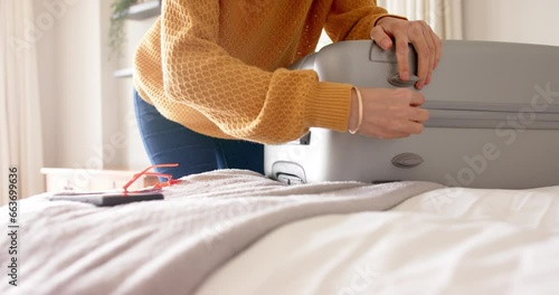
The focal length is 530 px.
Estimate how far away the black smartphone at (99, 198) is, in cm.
58.7
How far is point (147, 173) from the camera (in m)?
0.772
